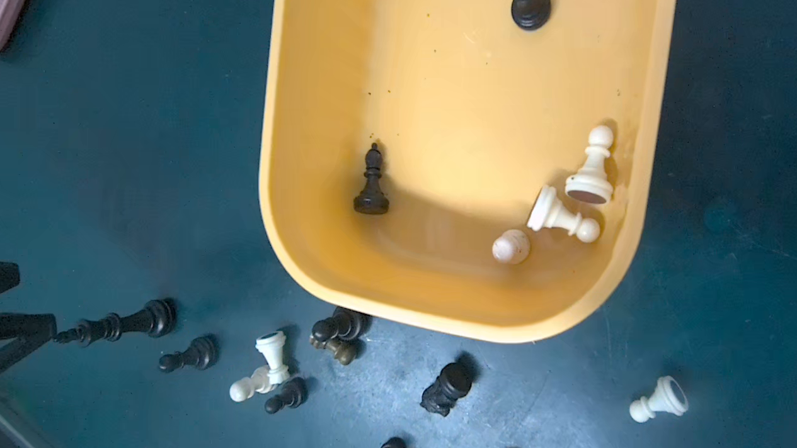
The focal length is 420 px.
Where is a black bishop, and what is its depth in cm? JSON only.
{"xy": [372, 183], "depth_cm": 23.8}
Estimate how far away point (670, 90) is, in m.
0.20
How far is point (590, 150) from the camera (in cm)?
19.9
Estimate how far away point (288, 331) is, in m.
0.28
